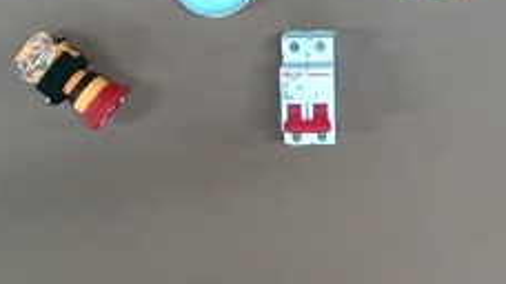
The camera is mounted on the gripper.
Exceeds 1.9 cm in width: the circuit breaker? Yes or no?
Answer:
Yes.
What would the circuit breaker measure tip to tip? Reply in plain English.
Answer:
The longest side of the circuit breaker is approximately 7.7 cm.
